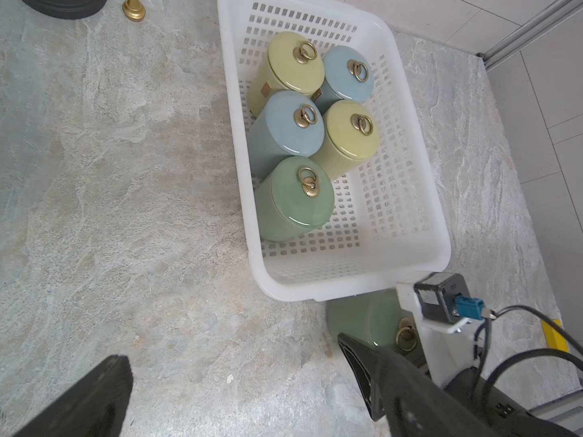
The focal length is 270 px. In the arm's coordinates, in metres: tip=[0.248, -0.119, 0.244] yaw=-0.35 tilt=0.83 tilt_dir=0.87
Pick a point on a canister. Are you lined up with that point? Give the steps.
Canister: at (368, 322)
Where the gripper would land if lowered vertically: (184, 317)
Error right in the image ≈ 0.184 m
Error up in the image ≈ -0.004 m
Image right, in the arm's axes = (cos(yaw), sin(yaw)) = (cos(-0.35), sin(-0.35)) = (0.939, -0.343)
Image up, in the arm's axes = (-sin(yaw), cos(yaw)) = (0.343, 0.939)
Move = error right * image right + error up * image up = 0.184 * (0.939, -0.343) + (-0.004) * (0.343, 0.939) = (0.171, -0.067) m
Goal = tip + move = (0.248, -0.119) + (0.171, -0.067) = (0.419, -0.186) m
Length of the move = sqrt(0.171^2 + (-0.067)^2) = 0.184 m
Lined up (within 0.02 m)? 0.184 >= 0.02, so no
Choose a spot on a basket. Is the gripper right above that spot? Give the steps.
Basket: at (299, 289)
Where the gripper would land if lowered vertically: (184, 317)
Error right in the image ≈ 0.091 m
Error up in the image ≈ 0.027 m
Image right, in the arm's axes = (cos(yaw), sin(yaw)) = (cos(-0.35), sin(-0.35)) = (0.939, -0.343)
Image up, in the arm's axes = (-sin(yaw), cos(yaw)) = (0.343, 0.939)
Move = error right * image right + error up * image up = 0.091 * (0.939, -0.343) + 0.027 * (0.343, 0.939) = (0.095, -0.006) m
Goal = tip + move = (0.248, -0.119) + (0.095, -0.006) = (0.343, -0.125) m
Length of the move = sqrt(0.095^2 + (-0.006)^2) = 0.095 m
Lined up (within 0.02 m)? 0.095 >= 0.02, so no
